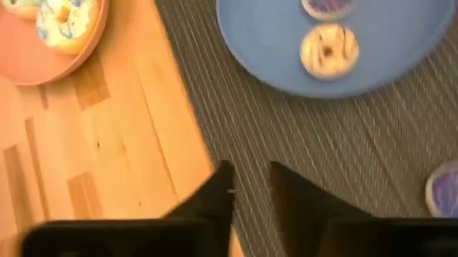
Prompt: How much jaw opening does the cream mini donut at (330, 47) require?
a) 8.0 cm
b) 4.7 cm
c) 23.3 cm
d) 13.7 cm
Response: b) 4.7 cm

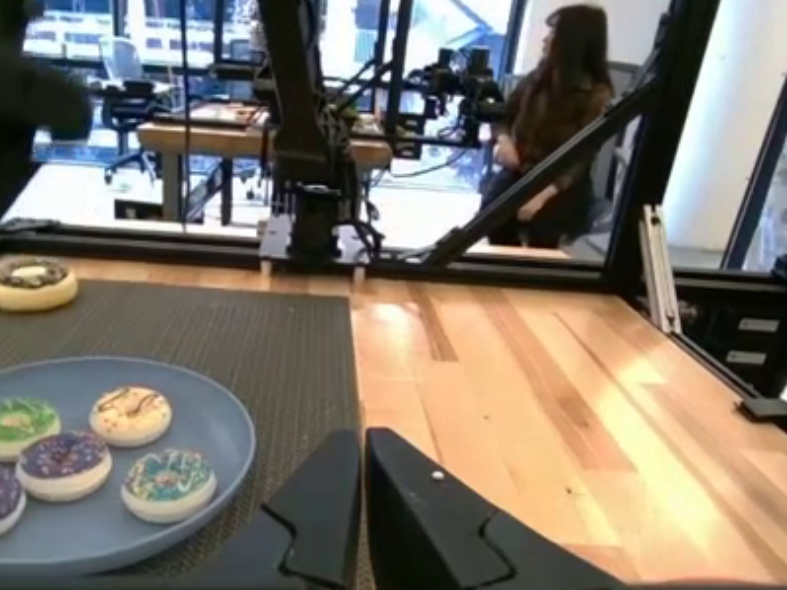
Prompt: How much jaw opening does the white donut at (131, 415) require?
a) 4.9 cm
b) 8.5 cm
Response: a) 4.9 cm

